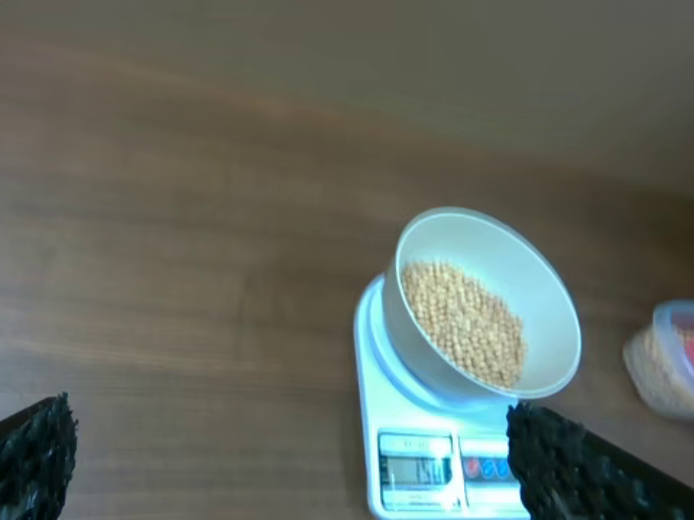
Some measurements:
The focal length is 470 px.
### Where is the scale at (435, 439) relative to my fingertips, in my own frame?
105 millimeters right, 220 millimeters down and 202 millimeters forward

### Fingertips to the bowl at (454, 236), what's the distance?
362 millimeters

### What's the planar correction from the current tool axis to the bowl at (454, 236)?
136 millimeters right and 94 millimeters down

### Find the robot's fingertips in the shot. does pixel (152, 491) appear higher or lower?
lower

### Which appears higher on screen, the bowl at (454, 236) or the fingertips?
the bowl at (454, 236)

